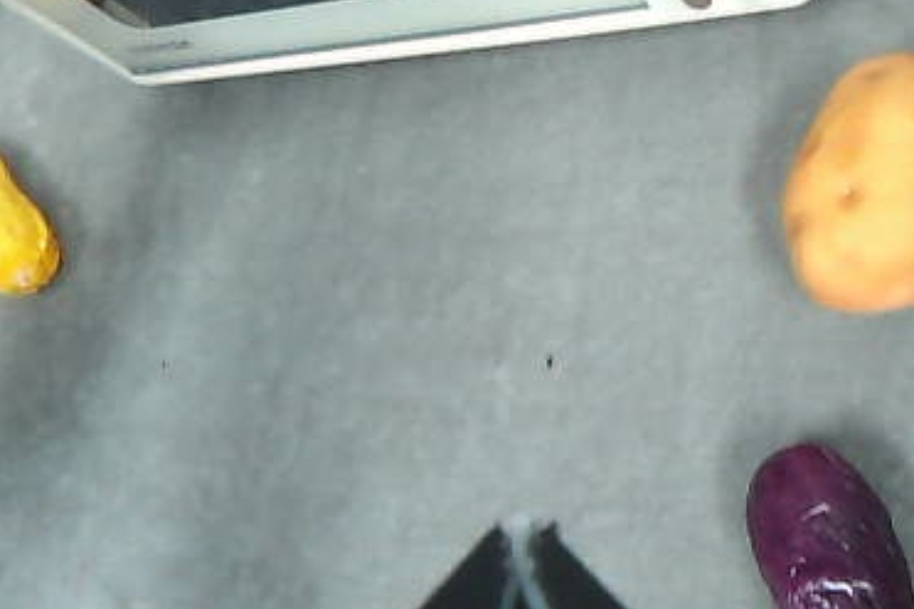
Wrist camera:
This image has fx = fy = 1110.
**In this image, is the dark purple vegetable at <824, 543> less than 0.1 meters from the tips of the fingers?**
No

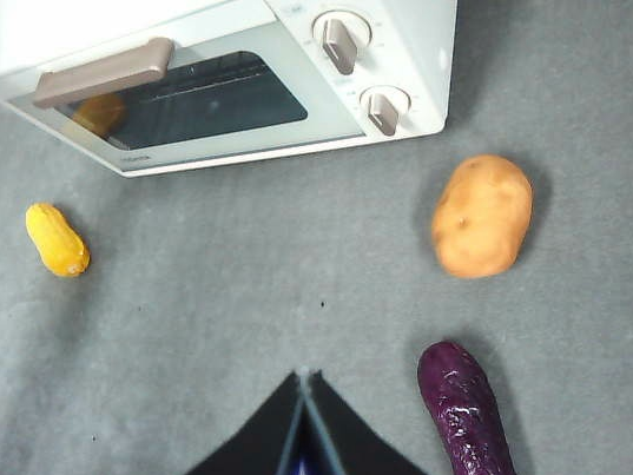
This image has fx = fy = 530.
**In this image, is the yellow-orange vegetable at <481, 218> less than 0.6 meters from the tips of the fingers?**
Yes

